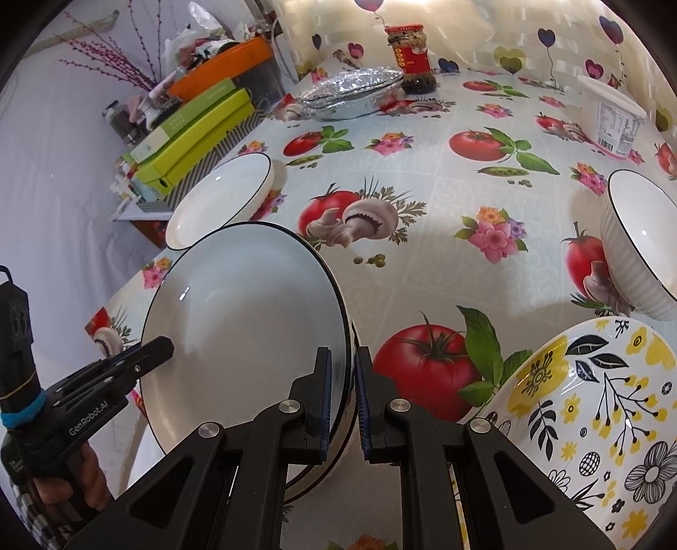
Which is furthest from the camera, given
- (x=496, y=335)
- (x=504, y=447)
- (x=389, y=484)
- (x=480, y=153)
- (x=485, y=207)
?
(x=480, y=153)

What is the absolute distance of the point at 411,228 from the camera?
201 millimetres

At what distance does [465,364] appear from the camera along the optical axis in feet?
0.455

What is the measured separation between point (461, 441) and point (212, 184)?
1.365 feet

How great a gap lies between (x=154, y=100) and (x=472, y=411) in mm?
1042

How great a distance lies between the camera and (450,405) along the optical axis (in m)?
0.130

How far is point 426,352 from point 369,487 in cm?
9.1

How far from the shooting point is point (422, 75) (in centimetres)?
31.1

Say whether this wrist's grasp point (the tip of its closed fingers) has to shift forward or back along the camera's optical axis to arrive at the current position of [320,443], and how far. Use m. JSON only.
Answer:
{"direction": "back", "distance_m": 0.063}

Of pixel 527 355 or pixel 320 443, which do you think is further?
pixel 527 355

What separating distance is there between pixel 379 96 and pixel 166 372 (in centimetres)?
41.4

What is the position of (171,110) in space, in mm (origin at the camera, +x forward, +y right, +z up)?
(470, -450, 478)

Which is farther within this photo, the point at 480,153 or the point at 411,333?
the point at 480,153

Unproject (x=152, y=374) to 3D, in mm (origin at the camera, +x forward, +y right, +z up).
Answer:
(157, -144, -68)

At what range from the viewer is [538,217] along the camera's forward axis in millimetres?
165

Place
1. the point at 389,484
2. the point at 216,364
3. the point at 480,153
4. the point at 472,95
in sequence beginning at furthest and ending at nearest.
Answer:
the point at 472,95 > the point at 480,153 > the point at 216,364 > the point at 389,484

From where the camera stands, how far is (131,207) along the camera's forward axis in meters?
0.647

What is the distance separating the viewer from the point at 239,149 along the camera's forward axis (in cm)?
46.2

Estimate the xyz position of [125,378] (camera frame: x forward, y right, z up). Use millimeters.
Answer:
(116, -134, -58)

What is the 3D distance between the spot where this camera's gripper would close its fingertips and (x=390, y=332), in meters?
0.050

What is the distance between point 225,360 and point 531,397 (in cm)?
18.7

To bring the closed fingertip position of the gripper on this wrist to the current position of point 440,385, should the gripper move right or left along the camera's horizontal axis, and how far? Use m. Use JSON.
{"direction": "right", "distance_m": 0.060}

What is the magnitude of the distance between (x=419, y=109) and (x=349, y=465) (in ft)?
1.395

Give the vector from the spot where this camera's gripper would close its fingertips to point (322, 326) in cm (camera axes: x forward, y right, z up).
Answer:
(1.4, -1.0, 1.5)

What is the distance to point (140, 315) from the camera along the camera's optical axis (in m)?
0.266

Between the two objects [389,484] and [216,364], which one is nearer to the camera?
[389,484]

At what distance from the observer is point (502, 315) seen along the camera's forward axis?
144 millimetres
